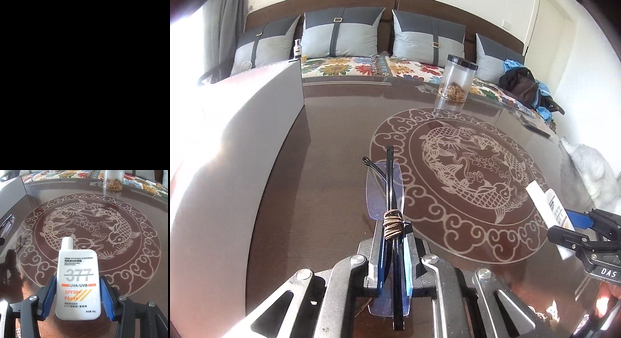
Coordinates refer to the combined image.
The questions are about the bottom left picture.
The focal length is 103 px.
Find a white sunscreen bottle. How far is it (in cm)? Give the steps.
Location: (77, 282)
Edges: (56, 278), (99, 280)
Size in the image = sqrt((99 - 56)**2 + (280 - 278)**2) = 43 px
True size ~ 4.6 cm
Distance = focal length * true size / size in the image = 103 * 4.6 / 43 = 11.0 cm
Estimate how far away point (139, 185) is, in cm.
55.2
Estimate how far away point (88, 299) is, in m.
0.096
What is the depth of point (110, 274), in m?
0.162
